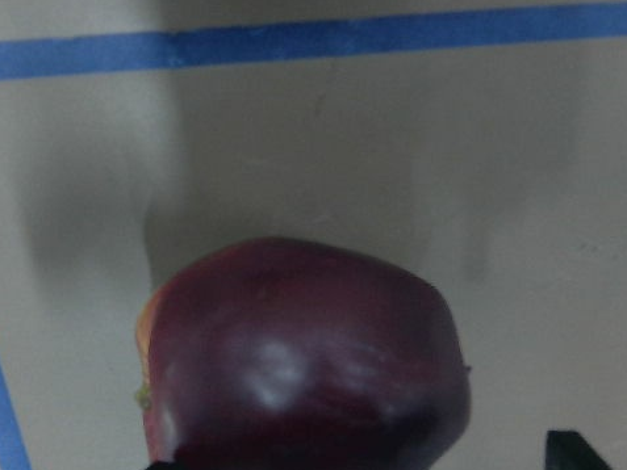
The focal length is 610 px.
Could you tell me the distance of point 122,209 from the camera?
177mm

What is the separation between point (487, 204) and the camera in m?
0.193

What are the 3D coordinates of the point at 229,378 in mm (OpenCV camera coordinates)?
(-19, 33, 138)

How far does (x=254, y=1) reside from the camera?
161 mm

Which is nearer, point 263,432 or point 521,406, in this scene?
point 263,432

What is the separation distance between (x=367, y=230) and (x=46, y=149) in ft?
0.316

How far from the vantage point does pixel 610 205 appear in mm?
200

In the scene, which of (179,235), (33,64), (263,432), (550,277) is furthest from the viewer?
(550,277)

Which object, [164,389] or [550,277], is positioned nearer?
[164,389]

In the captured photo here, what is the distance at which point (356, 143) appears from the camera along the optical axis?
18.0 cm

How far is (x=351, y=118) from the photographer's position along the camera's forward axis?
0.177m

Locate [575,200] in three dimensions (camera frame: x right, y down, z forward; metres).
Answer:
(0.084, -0.011, 0.197)

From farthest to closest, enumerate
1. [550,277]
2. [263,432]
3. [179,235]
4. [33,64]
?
[550,277] → [179,235] → [33,64] → [263,432]

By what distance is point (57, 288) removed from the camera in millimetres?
183

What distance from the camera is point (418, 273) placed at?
199 millimetres

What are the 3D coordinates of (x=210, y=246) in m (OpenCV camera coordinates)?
(-0.031, 0.003, 0.185)

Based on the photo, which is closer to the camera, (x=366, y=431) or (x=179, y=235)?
(x=366, y=431)

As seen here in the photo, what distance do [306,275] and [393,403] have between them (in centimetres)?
3.7

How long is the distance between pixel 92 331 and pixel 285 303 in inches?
3.14

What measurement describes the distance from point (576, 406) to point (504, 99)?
0.123m

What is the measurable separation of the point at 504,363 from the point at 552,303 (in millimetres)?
27

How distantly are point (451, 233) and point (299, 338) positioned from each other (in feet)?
0.256

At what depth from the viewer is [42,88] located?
6.38 inches
